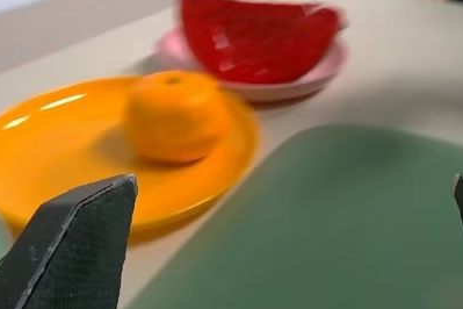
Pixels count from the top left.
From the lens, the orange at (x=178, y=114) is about 11.8 inches away.
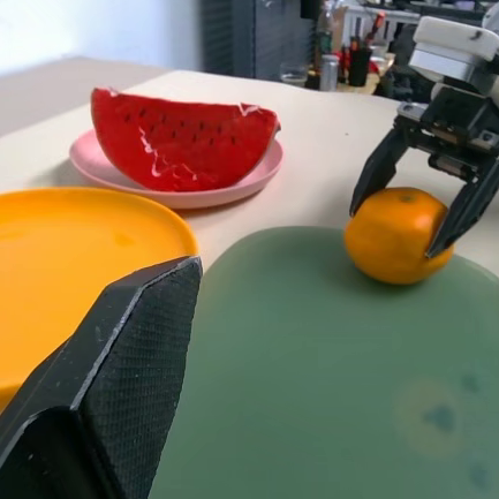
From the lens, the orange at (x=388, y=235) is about 11.0 inches away.
